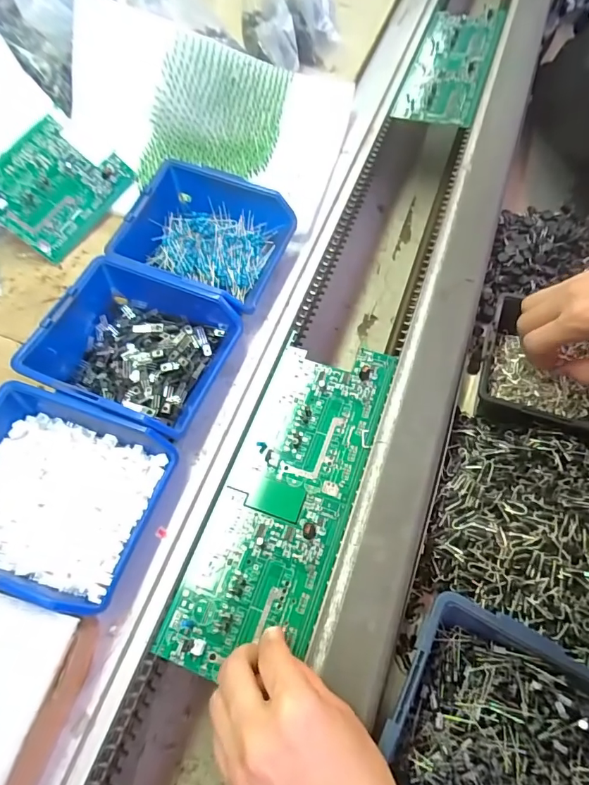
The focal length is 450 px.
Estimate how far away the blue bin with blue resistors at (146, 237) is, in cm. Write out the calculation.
Edges: (138, 198), (278, 261)
Real span ≈ 13.9 cm
Apparent span = √((278 − 138)² + (261 − 198)²) = 154 px
Distance from the camera = focal length × real span ÷ apparent span = 450 × 13.9 ÷ 154 = 40.6 cm
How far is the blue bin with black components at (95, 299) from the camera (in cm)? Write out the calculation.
Edges: (50, 310), (216, 380)
Real span ≈ 14.1 cm
Apparent span = √((216 − 50)² + (380 − 310)²) = 180 px
Distance from the camera = focal length × real span ÷ apparent span = 450 × 14.1 ÷ 180 = 35.2 cm
